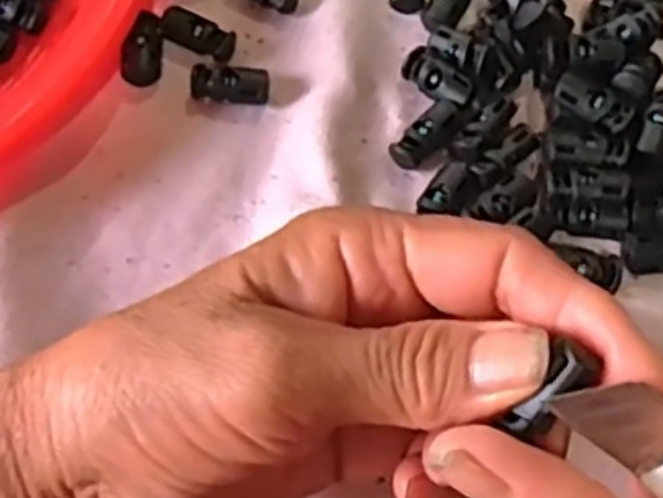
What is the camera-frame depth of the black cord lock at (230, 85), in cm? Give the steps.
Opposite edges: (189, 81), (270, 88)
True size parallel to the image plane ≈ 2.9 cm
Size in the image = √((270 − 189)² + (88 − 81)²) = 81 px
Focal length ≈ 930 px
Depth = focal length × true size / size in the image = 930 × 2.9 / 81 = 33.3 cm
